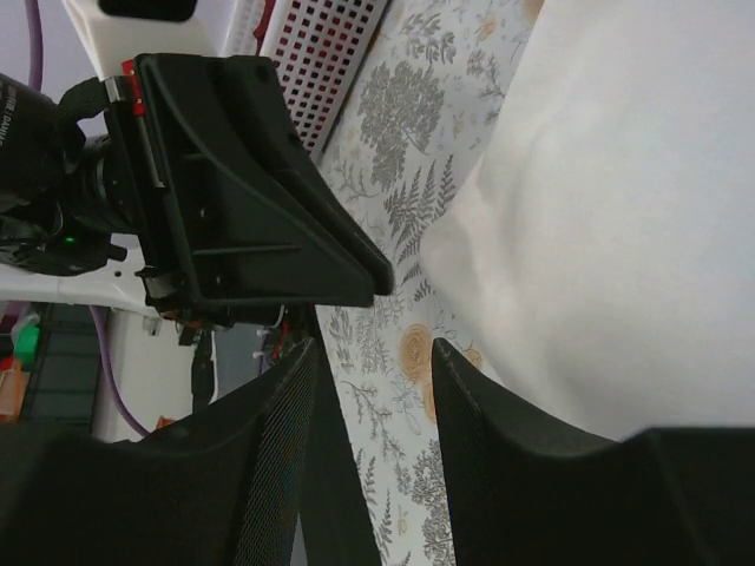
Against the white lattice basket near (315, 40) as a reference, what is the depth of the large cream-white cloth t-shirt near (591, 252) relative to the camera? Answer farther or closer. Closer
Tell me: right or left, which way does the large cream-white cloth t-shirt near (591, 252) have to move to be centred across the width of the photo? Left
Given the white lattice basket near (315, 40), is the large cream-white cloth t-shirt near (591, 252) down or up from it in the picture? Down
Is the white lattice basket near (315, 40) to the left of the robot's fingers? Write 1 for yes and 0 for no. 1
